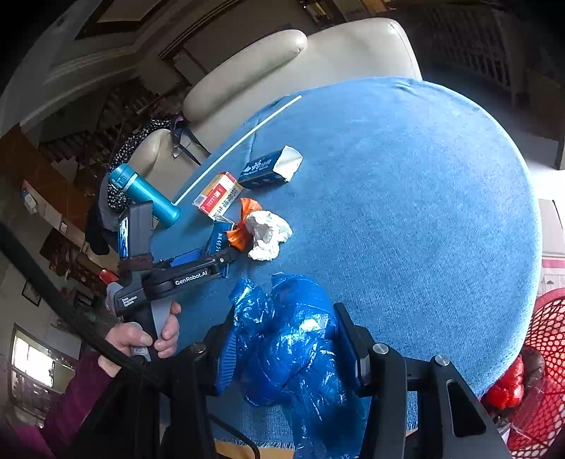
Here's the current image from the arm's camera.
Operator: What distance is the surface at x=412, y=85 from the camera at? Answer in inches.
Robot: 12.0
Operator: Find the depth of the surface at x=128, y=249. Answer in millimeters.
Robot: 181
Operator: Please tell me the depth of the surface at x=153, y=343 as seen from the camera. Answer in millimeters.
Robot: 191
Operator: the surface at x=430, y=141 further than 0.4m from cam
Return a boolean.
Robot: False
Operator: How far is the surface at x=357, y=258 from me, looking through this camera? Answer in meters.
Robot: 0.192
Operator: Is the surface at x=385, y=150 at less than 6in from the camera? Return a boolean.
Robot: False
